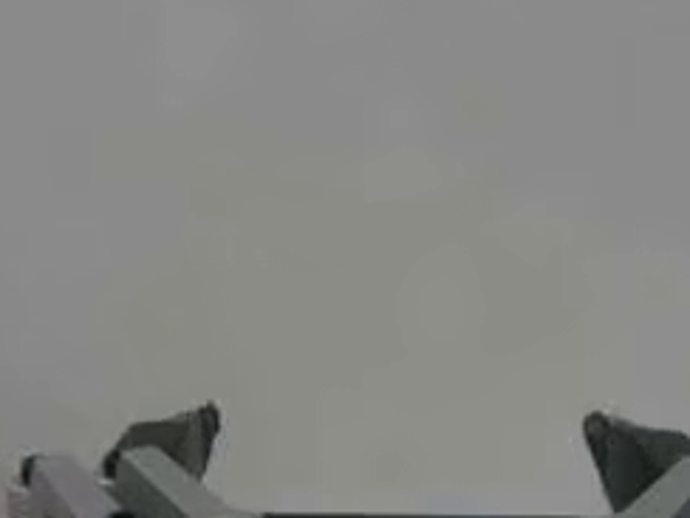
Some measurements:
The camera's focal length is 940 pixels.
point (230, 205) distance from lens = 66.4cm
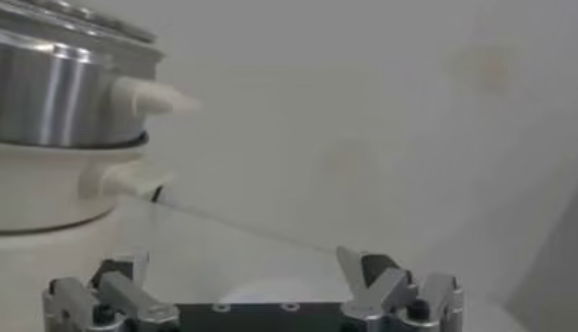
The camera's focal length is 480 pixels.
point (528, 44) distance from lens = 73.1cm
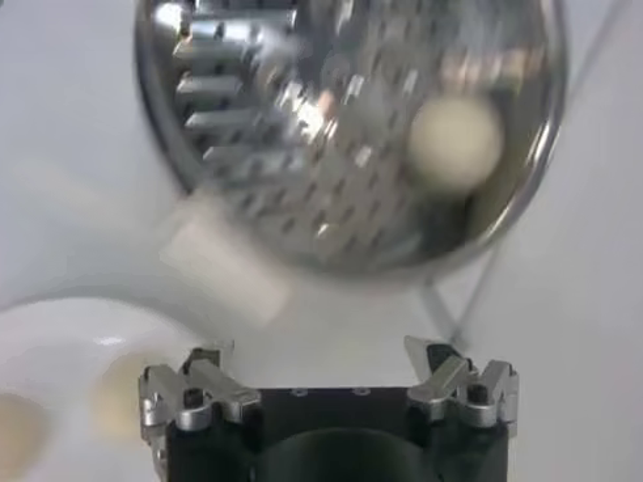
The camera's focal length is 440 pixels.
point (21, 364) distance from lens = 37.7cm
